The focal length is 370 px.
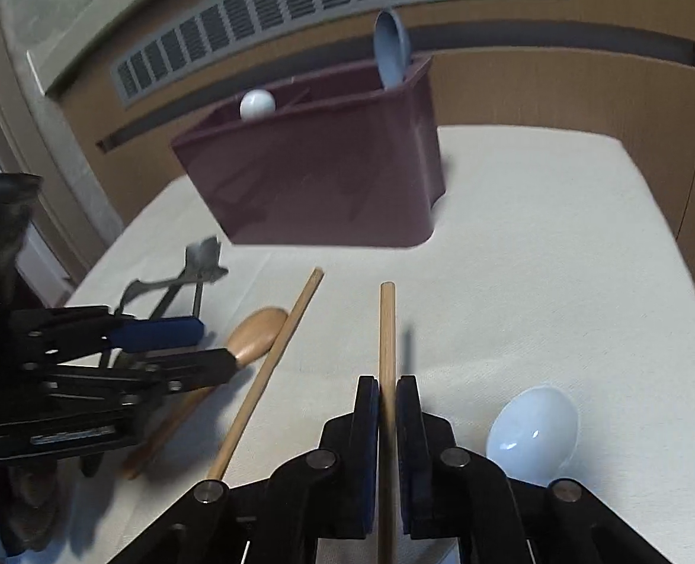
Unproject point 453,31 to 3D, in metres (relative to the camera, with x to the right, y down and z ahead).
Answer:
(0.092, -0.237, 0.273)

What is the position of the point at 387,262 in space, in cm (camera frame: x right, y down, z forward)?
(2.5, -1.2, 22.8)

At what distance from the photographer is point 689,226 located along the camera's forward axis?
0.29 meters

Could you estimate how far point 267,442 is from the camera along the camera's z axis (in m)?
0.16

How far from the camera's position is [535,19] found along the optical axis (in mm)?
232

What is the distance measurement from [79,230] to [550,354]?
0.75 metres

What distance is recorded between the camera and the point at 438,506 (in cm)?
6.7

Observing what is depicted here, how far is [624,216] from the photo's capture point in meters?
0.19

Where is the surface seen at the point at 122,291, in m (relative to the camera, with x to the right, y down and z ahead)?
(-0.228, 0.008, 0.318)

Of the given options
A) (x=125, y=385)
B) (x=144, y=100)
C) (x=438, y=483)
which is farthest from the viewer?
(x=144, y=100)

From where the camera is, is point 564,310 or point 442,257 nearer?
point 564,310

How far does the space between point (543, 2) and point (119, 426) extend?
0.41 meters

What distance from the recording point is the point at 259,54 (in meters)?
0.34

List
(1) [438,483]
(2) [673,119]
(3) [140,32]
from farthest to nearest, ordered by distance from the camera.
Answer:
(3) [140,32], (2) [673,119], (1) [438,483]

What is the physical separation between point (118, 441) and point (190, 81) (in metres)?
0.44

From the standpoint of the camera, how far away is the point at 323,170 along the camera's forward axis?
0.21 meters

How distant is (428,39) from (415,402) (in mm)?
331

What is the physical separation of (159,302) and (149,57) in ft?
1.16

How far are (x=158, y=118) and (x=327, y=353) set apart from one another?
1.559ft

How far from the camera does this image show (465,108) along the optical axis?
323mm

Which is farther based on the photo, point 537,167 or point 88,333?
point 537,167

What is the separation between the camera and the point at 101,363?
0.798 ft

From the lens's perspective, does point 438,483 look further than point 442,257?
No
